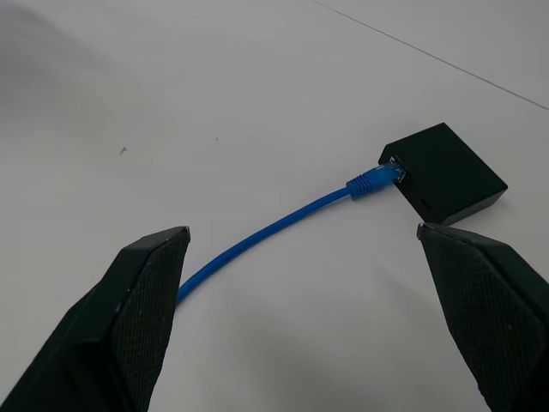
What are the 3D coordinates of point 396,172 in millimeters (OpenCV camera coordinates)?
(67, -18, 179)

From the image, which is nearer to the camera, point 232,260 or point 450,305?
point 450,305

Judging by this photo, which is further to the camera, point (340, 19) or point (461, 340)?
point (340, 19)

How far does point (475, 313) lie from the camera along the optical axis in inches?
2.88

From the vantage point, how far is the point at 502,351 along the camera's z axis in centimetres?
6.5

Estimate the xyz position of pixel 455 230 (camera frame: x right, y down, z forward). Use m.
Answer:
(0.050, 0.007, 0.091)

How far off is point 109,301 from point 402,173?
157 mm

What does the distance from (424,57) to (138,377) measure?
29.2cm

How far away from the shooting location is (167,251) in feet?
0.274

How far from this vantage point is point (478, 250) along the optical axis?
0.073 m

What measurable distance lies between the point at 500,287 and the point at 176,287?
0.075 m

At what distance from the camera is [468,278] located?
76mm

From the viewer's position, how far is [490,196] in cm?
16.8

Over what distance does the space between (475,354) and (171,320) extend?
0.233 ft

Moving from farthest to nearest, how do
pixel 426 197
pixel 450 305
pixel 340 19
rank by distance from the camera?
pixel 340 19
pixel 426 197
pixel 450 305

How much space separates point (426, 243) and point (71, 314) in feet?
0.297

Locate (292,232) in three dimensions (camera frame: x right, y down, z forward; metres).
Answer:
(0.012, 0.014, 0.176)

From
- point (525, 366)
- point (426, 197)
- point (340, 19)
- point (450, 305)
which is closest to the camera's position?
point (525, 366)

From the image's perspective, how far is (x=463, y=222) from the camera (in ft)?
0.587

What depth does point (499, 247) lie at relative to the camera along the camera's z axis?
0.074 m

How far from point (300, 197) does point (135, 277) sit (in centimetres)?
13.1

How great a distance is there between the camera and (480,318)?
72 millimetres

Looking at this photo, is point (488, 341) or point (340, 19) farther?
point (340, 19)
